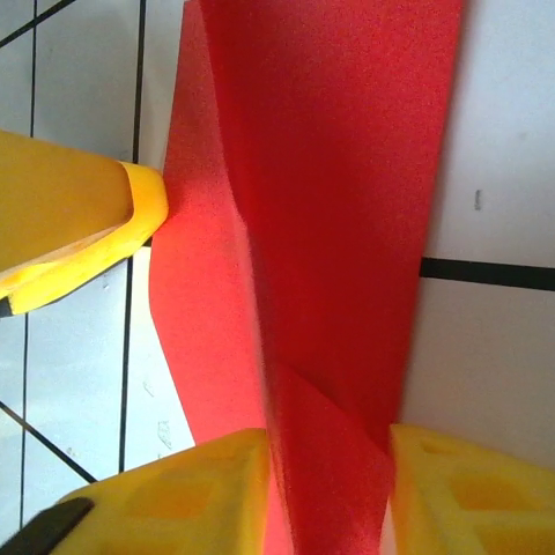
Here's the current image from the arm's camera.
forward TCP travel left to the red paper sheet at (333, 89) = 3.8 cm.
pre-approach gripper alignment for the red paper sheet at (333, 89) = 0.1 cm right, then 6.6 cm up.
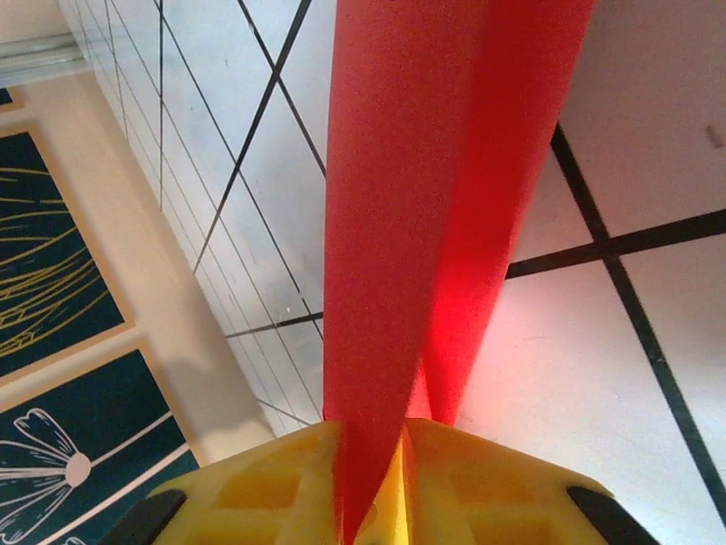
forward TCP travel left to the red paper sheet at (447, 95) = 2.3 cm.
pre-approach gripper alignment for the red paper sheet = 1.4 cm right, then 6.5 cm up.
